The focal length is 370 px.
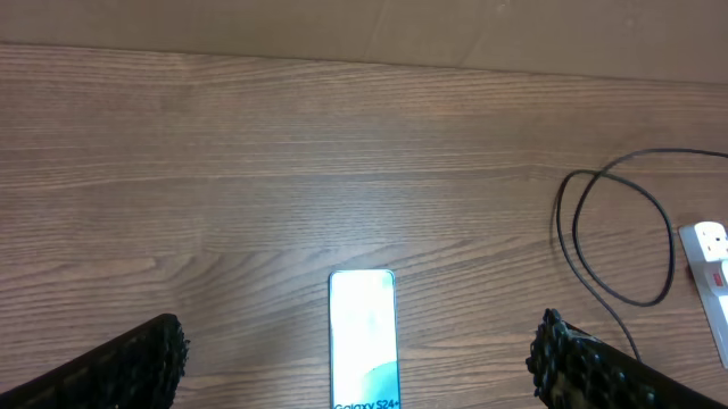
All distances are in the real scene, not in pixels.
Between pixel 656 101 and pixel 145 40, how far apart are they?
30.97 inches

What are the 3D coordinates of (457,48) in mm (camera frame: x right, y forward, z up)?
(128, 507, 216)

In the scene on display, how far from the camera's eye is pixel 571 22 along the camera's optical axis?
0.478 meters

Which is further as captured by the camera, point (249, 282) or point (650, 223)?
point (650, 223)

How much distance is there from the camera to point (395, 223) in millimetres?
463

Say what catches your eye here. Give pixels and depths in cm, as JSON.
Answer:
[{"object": "phone", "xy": [363, 324], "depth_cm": 41.5}]

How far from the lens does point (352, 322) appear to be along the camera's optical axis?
0.414 metres

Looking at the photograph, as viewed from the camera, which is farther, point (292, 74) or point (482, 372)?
point (292, 74)

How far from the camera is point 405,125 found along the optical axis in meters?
0.503

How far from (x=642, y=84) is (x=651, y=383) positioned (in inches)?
29.57

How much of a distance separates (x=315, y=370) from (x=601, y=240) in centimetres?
43.3

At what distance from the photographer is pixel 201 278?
0.397m

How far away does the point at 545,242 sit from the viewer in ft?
1.659

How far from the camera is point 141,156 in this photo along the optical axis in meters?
0.416

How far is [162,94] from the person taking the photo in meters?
0.439

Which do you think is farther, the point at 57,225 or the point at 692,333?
the point at 692,333

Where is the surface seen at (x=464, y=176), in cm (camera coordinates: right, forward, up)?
(13.5, 50.3, 3.9)

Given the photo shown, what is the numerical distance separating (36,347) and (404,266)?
1.245ft
